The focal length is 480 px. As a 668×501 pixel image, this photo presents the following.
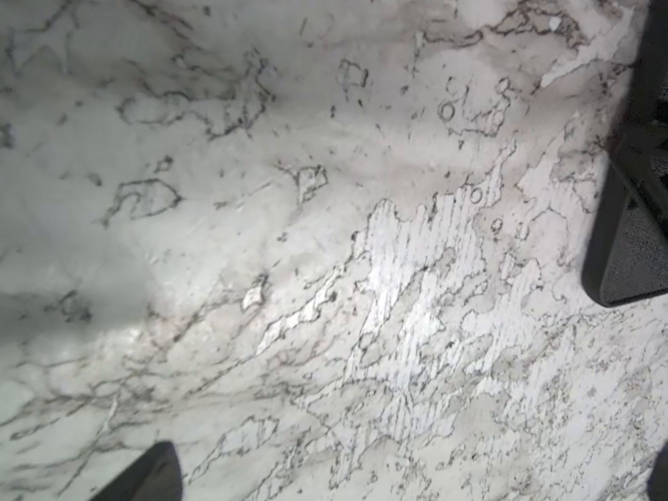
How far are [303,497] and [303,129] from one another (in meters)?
0.117

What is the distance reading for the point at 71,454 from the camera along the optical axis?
0.136m

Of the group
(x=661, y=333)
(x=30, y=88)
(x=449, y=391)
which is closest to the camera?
(x=30, y=88)

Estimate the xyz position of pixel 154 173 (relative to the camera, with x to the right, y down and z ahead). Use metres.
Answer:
(-0.040, -0.017, 0.116)

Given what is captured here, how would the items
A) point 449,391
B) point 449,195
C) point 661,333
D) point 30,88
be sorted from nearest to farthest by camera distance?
point 30,88 < point 449,195 < point 449,391 < point 661,333

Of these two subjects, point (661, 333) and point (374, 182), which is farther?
point (661, 333)

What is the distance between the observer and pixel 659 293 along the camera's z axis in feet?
0.682

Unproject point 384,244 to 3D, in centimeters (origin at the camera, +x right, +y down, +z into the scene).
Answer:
(1.7, -0.2, 14.9)

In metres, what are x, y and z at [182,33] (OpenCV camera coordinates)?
(-0.032, -0.044, 0.107)

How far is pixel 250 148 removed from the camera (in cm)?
12.2

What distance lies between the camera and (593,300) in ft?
0.652

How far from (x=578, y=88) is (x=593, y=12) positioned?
0.080 ft

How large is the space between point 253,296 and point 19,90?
67 millimetres

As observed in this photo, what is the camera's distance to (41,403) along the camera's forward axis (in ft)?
0.421

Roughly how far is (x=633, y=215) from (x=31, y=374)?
0.200 m

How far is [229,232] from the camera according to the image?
129 millimetres

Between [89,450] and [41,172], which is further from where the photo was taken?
[89,450]

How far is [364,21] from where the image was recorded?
11.9 centimetres

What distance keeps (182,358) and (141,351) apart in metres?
0.010

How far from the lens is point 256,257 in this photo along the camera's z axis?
0.134m

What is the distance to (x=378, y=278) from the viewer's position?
15.2 cm

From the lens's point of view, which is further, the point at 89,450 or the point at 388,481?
the point at 388,481

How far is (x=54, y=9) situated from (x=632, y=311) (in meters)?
0.246
